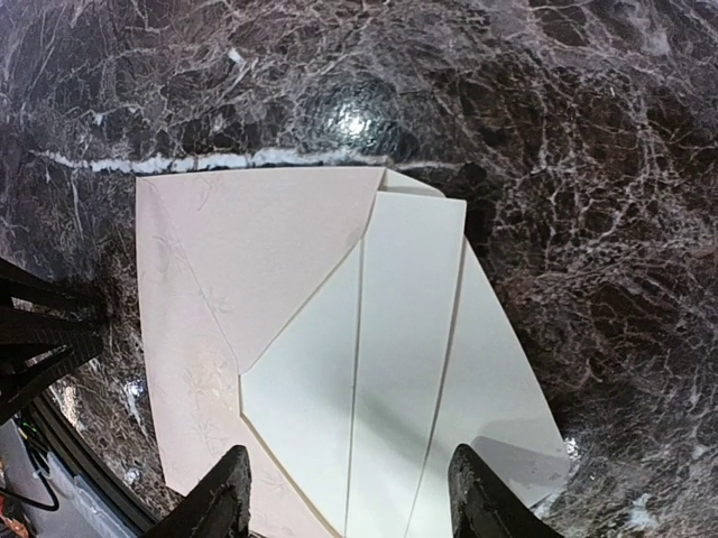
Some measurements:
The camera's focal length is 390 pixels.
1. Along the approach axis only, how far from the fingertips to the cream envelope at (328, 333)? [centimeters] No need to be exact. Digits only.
4
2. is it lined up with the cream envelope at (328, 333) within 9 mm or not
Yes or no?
No
